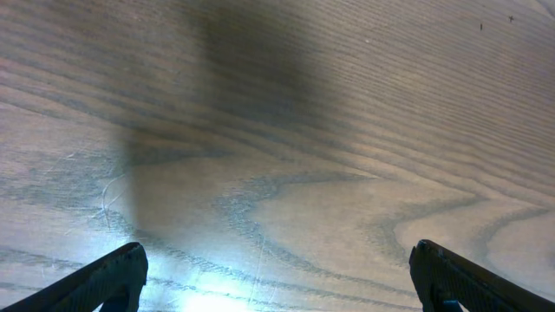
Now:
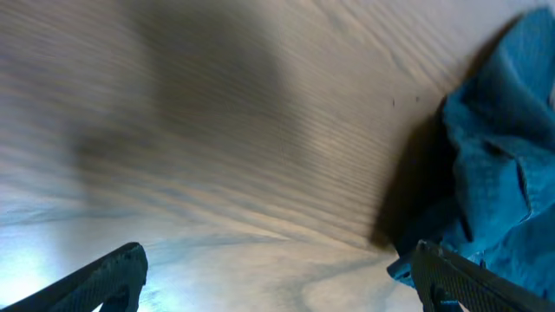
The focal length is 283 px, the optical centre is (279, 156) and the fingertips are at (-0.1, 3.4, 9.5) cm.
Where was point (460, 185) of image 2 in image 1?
out of view
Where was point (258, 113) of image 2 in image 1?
[333, 50]
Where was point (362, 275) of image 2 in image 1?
[458, 215]
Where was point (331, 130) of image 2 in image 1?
[412, 63]
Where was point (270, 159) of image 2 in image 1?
[351, 96]
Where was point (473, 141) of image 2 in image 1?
out of view
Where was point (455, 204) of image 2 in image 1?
out of view
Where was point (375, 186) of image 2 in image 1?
[467, 121]
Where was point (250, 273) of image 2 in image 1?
[342, 210]
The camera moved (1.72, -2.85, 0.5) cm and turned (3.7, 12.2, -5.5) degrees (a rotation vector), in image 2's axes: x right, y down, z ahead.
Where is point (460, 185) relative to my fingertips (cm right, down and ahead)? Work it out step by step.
Match in image 1: out of view, so can't triangulate
Depth ≈ 22.7 cm
Right of the camera ≈ 14.7 cm
Down from the camera ≈ 2.4 cm
From the fingertips = (right, down, depth) − fingertips = (14.7, 2.4, 22.7) − (-0.1, 3.4, 9.5) = (14.8, -1.0, 13.2) cm
Between the fingers? no
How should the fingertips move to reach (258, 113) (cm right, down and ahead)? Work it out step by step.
Match in image 1: (333, 50)
Lens distortion: small
With the camera's turn undone = (333, 50) rotated by (-3.7, -12.2, 5.5) degrees = (280, 75)
Shift in y = 75 − 113 = -38 px
Pixels from centre = 75 − 156 = -81 px
Depth = (focal length × move down − pixels from centre × move ahead) ÷ shift = (283 × (-2.85) − (-81) × 0.5) ÷ (-38) = (-806.55 − (-40.5)) ÷ (-38) = -766.05 ÷ (-38) = 20.2 cm
Right of the camera = (x − centre x) × depth ÷ focal length = (258 − 279) × 20.2 ÷ 283 = -1.5 cm
Down from the camera = (y − centre y) × depth ÷ focal length = (113 − 156) × 20.2 ÷ 283 = -3.1 cm
From the fingertips = (right, down, depth) − fingertips = (-1.5, -3.1, 20.2) − (-0.1, 3.4, 9.5) = (-1.4, -6.5, 10.7) cm
Between the fingers? no
